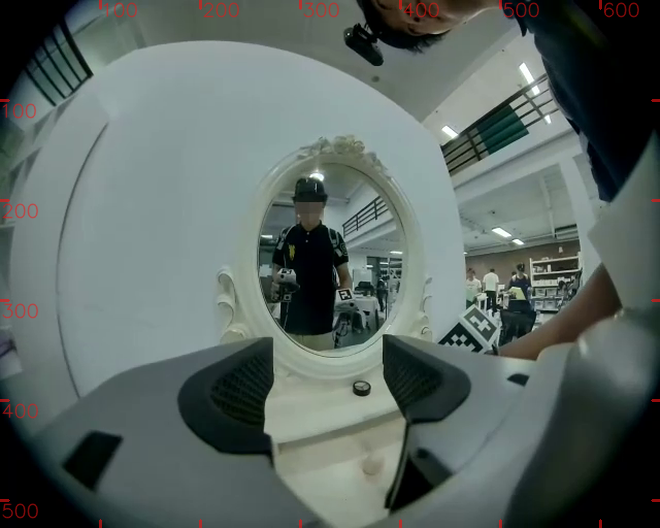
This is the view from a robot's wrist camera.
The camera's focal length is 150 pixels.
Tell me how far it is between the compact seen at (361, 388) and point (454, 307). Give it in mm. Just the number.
512
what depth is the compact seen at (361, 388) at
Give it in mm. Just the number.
345
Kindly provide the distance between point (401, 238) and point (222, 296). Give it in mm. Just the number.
561
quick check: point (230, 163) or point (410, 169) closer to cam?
point (230, 163)
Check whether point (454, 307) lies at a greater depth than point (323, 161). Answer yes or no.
yes
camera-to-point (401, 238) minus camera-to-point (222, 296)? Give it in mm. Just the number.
206
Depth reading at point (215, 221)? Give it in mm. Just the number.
341
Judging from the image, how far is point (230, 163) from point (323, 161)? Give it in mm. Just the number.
279
